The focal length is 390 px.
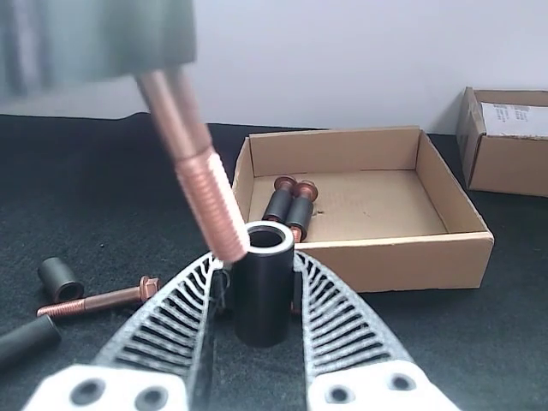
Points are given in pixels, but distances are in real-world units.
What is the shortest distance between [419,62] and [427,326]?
26.7 cm

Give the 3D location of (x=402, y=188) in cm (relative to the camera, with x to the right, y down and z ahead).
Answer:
(11.1, -0.9, 32.9)

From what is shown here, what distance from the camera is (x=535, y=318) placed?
22.3 cm

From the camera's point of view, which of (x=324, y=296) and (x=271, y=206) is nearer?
(x=324, y=296)

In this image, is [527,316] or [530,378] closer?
[530,378]

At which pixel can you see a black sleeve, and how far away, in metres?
(264, 295), 0.119 metres

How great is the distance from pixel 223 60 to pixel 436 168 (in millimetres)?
256

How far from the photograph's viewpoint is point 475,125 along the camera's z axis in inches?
12.36

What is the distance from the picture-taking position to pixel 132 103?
49.3 cm

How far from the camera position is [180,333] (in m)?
0.096

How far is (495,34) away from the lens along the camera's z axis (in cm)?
35.4

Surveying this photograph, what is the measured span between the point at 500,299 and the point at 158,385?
23.0 cm

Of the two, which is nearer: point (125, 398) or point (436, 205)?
point (125, 398)

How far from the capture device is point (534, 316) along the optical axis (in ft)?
0.737

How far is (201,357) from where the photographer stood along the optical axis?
0.089 metres

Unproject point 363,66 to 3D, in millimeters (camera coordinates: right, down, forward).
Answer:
(94, -136, 398)

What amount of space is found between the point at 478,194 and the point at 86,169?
1.226 feet

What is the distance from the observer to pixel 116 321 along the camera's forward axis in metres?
0.247
